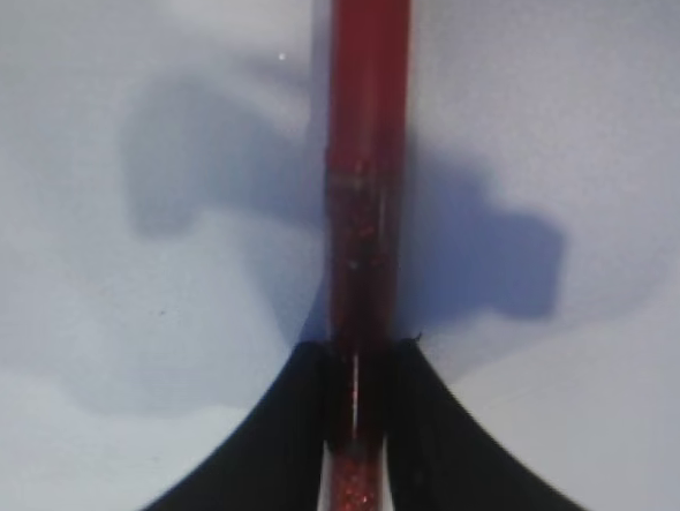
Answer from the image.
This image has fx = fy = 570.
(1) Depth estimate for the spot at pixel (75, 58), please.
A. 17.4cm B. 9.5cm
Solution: B.
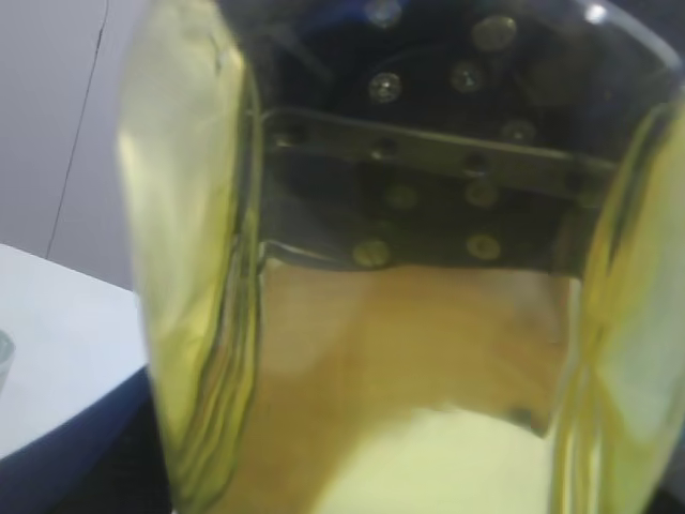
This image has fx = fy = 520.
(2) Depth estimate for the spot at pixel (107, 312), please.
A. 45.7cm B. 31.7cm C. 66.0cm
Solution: C.
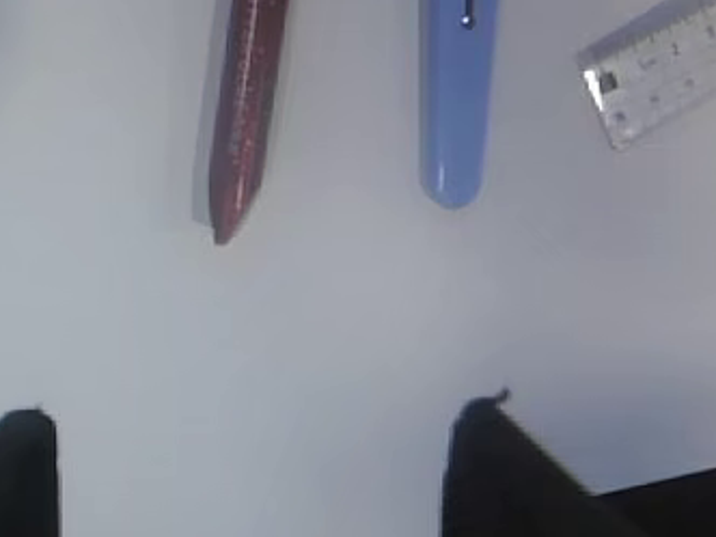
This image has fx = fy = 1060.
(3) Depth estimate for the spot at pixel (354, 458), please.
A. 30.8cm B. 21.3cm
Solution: A.
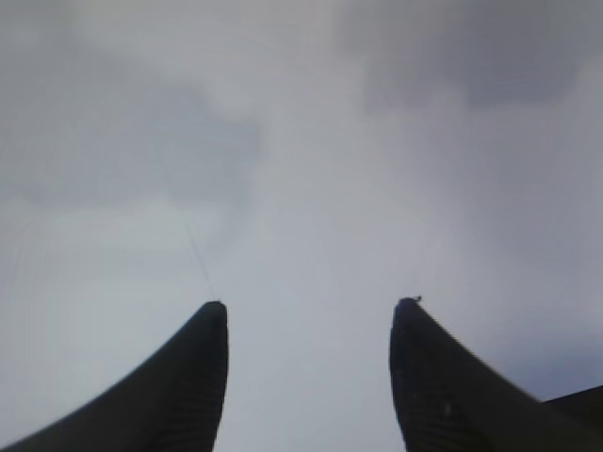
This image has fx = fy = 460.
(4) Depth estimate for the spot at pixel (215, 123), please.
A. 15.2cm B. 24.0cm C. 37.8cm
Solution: B.
